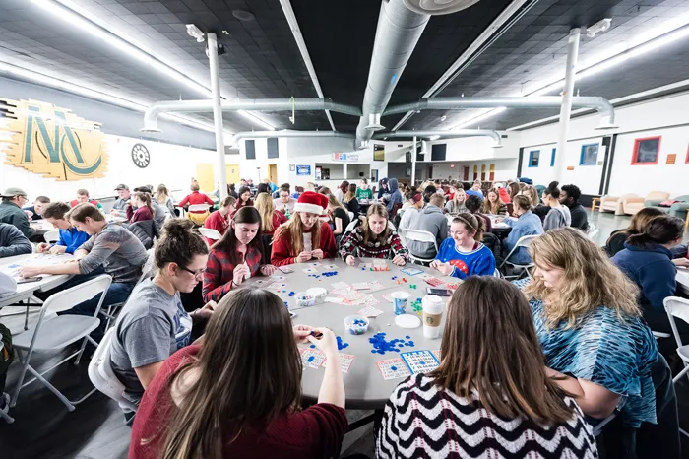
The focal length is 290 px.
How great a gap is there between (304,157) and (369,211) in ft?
40.3

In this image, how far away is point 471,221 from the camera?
8.09 feet

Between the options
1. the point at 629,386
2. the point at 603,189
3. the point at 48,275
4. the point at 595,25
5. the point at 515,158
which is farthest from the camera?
the point at 515,158

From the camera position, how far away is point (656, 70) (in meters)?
6.88

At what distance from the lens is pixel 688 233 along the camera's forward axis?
7.43m

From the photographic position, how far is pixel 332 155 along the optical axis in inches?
593

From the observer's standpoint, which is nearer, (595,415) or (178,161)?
(595,415)

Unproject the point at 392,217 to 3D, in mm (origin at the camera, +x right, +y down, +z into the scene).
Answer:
(1320, -340, 8070)

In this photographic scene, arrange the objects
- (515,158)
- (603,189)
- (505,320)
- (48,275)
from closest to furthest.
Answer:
(505,320)
(48,275)
(603,189)
(515,158)

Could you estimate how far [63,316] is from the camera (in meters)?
2.41

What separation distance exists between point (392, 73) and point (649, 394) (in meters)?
5.22

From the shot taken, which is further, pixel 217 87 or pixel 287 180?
pixel 287 180

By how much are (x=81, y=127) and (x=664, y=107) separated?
55.3 feet

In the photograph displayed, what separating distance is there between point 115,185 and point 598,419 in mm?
11621

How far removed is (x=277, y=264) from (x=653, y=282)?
3021 mm

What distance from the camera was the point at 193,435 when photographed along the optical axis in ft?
2.19

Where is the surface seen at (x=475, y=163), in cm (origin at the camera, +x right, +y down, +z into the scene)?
(814, -406, 1809)

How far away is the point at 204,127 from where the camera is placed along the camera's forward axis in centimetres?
1320

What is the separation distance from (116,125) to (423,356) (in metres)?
11.6

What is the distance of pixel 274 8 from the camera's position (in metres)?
4.18

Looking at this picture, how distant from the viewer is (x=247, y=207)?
91.4 inches

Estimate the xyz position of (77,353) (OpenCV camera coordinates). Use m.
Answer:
(-2.35, 1.08, 2.56)
